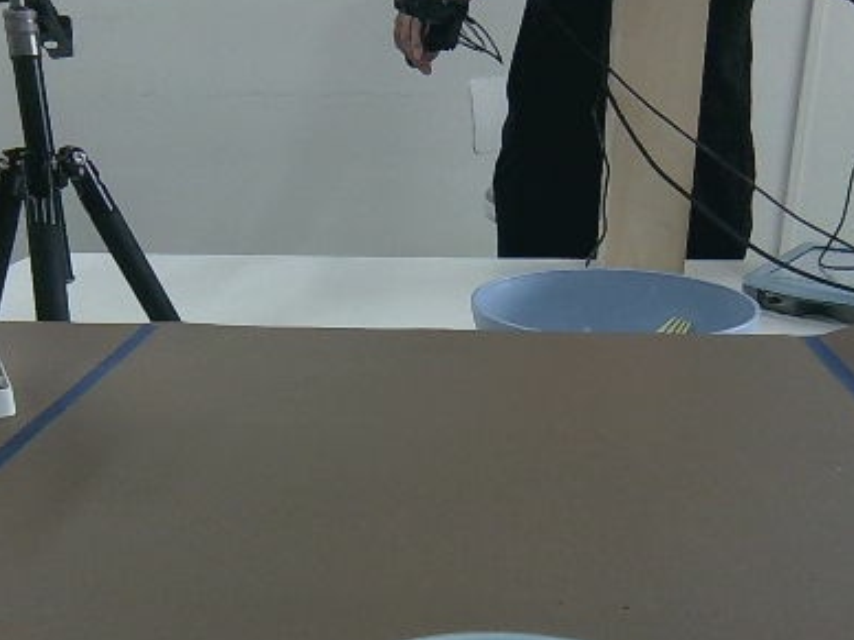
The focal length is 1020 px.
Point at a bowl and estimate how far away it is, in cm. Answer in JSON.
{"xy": [553, 300], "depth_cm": 77.8}
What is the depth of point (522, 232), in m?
1.521
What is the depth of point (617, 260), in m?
1.174
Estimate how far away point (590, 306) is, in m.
0.784
